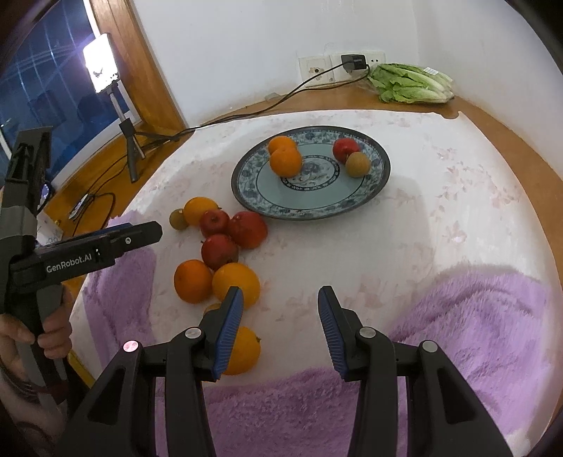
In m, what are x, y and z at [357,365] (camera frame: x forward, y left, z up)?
(0.066, -0.027, -0.047)

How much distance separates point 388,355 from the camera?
6.3 cm

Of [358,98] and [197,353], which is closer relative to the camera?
[197,353]

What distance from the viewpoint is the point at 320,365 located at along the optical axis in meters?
0.123

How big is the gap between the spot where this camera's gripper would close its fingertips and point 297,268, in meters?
0.046

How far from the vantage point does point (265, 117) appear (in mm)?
398

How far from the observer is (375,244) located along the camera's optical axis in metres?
0.167

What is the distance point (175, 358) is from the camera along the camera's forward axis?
0.058m

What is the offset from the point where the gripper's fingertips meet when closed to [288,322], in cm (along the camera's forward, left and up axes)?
(1.8, -0.3, -2.5)

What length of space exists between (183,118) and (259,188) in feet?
1.365

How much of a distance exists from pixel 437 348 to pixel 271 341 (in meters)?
0.110

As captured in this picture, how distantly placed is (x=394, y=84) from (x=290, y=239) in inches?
17.02

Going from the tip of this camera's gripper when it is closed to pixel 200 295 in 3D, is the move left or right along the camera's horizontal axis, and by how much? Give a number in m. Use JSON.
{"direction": "left", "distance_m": 0.065}

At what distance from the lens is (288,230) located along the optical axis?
19.7cm

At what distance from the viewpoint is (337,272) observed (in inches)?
6.36

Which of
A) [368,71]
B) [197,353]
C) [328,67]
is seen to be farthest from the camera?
[328,67]

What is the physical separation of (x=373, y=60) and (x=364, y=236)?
0.590 meters

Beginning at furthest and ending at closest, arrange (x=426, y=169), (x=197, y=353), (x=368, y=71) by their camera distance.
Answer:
(x=368, y=71)
(x=426, y=169)
(x=197, y=353)

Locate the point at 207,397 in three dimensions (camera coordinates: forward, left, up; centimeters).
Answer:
(11.2, 5.2, -11.1)

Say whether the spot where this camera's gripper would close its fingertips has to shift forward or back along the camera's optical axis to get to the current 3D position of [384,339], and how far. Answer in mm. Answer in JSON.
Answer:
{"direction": "back", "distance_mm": 56}

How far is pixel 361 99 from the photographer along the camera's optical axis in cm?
37.5

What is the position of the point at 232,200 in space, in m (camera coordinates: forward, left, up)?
(0.242, 0.058, 0.041)

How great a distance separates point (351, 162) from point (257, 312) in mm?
165

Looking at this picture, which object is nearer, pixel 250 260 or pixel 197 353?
pixel 197 353

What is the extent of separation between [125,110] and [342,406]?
77.4 centimetres

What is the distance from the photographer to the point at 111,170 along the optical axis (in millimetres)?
474

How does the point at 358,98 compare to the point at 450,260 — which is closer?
the point at 450,260
